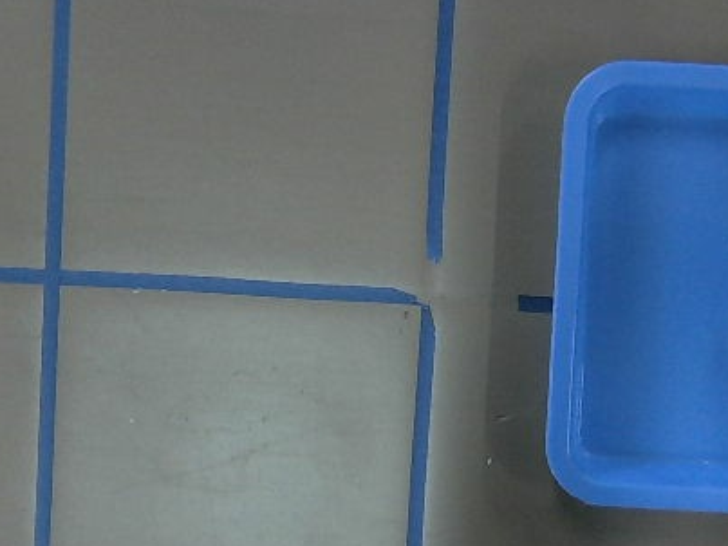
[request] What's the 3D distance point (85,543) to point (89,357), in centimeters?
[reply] Roughly 12.0 centimeters
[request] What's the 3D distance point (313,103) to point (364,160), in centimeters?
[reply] Roughly 4.7 centimeters
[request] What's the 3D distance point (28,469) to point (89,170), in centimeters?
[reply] Roughly 19.5 centimeters
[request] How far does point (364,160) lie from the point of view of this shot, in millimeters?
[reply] Roughly 535 millimeters
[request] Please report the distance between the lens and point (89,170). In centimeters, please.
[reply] Roughly 55.1 centimeters
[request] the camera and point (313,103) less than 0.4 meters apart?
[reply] No
